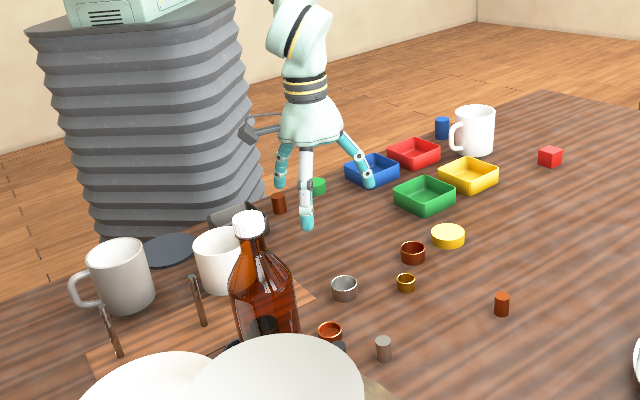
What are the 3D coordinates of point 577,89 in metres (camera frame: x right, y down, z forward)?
(1.750, -0.751, 3.702)

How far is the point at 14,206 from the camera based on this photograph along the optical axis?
3017 millimetres

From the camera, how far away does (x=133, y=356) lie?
2.505ft

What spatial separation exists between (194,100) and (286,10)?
0.49 m

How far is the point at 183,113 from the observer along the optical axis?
43.99 inches

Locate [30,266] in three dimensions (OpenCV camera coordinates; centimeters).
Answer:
(-129.8, 29.8, 244.3)

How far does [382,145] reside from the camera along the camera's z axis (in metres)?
3.22

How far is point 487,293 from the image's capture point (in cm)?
80.4

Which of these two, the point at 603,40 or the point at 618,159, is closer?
the point at 618,159

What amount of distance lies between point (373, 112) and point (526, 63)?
4.953 ft

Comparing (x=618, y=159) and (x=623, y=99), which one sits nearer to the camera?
(x=618, y=159)

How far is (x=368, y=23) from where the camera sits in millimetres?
5158

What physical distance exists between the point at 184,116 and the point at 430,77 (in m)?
3.48

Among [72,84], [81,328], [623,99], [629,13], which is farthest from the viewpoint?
[629,13]

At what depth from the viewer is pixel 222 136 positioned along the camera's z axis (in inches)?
45.98

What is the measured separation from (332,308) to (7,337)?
499 mm

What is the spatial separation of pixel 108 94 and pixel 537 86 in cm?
340.7

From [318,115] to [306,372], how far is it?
1.374 ft

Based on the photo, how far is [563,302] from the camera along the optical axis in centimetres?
77.0

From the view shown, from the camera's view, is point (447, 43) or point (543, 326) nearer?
point (543, 326)

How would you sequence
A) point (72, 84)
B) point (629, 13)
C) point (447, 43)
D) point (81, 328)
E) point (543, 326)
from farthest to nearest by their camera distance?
1. point (447, 43)
2. point (629, 13)
3. point (72, 84)
4. point (81, 328)
5. point (543, 326)

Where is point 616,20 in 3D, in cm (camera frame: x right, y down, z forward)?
(254.5, -154.1, 467.5)

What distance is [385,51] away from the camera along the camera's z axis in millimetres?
5181
